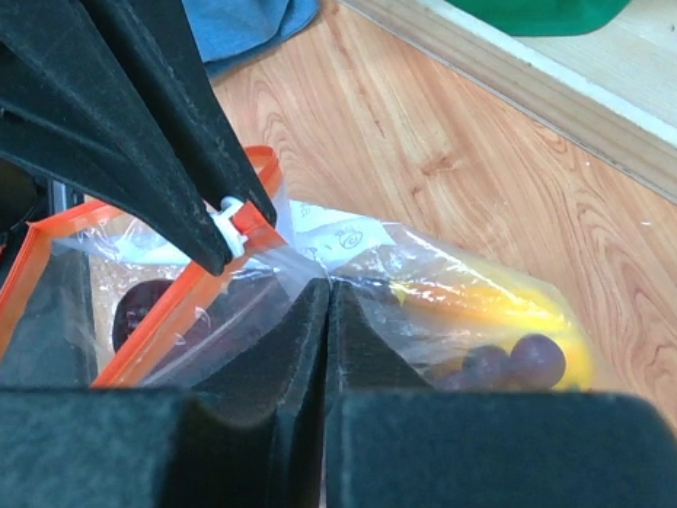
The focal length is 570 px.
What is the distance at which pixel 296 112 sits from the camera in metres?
0.48

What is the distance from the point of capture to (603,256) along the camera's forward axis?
1.316 ft

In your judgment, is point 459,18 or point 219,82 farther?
point 219,82

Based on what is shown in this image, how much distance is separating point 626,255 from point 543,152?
10.4 centimetres

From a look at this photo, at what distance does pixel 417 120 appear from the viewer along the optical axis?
0.47 m

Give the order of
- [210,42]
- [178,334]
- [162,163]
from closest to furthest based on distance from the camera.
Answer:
[162,163] < [178,334] < [210,42]

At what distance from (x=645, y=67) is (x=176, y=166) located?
1.562 ft

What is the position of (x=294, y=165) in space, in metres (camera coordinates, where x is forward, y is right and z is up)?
(0.460, -0.035, 0.073)

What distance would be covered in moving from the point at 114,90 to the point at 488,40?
382 millimetres

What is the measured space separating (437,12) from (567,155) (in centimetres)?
15.8

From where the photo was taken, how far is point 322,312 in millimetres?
121

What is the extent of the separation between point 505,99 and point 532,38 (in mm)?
79

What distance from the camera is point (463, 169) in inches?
17.51

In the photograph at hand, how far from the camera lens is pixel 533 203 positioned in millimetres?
426

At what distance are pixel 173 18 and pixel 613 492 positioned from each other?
127 millimetres

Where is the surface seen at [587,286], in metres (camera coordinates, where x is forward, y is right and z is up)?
(0.393, 0.175, -0.022)

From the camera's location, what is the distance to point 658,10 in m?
0.50

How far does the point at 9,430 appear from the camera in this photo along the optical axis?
0.110 ft

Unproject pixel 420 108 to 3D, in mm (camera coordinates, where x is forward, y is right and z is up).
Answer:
(476, 70, 125)

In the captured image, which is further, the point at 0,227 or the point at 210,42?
the point at 210,42

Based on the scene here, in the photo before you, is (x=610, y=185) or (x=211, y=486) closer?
(x=211, y=486)

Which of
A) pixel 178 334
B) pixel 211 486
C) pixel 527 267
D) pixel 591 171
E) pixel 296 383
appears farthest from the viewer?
pixel 591 171

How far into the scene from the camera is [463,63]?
47.7cm
